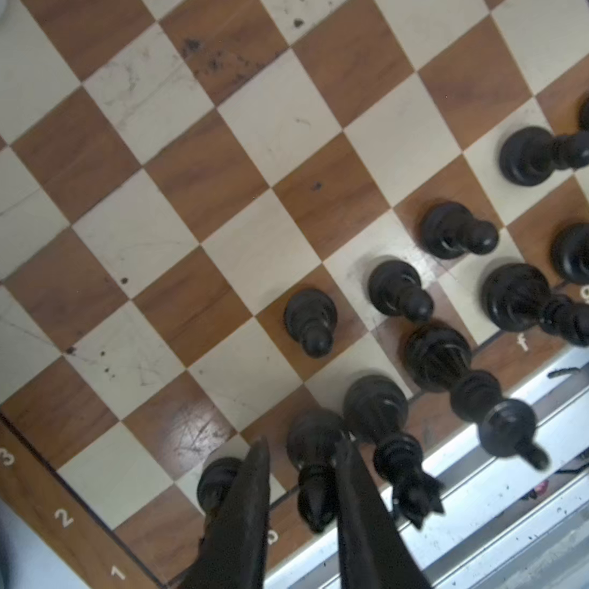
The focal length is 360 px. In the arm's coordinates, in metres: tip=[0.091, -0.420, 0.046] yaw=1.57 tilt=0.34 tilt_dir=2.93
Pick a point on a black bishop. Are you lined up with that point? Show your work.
Black bishop: at (318, 480)
Spot straight below the gripper: (301, 466)
Error right in the picture ≈ 0.004 m
Error up in the picture ≈ 0.001 m
Picture right, in the arm's axes = (cos(yaw), sin(yaw)) = (cos(1.57), sin(1.57)) = (0.001, 1.000)
Picture up, in the arm's axes = (-sin(yaw), cos(yaw)) = (-1.000, 0.001)
Move = error right × picture right + error up × picture up = 0.004 × (0.001, 1.000) + 0.001 × (-1.000, 0.001) = (-0.001, 0.004) m
Target = tip + move = (0.091, -0.420) + (-0.001, 0.004) = (0.090, -0.416) m
Distance to move = √((-0.001)² + 0.004²) = 0.004 m
Lined up (within 0.02 m)? 0.004 < 0.02, so yes
